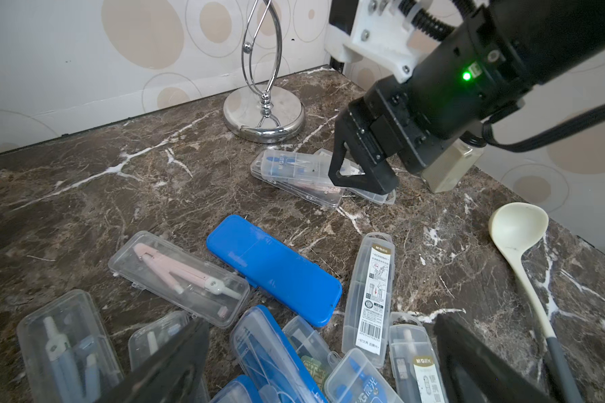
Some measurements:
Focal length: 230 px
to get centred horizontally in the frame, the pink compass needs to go right.
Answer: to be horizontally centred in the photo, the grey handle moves left.
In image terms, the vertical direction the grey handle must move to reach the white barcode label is up.
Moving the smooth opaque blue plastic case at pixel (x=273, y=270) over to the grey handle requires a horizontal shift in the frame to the right.
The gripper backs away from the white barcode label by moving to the left.
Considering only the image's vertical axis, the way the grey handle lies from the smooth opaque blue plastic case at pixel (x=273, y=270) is down.
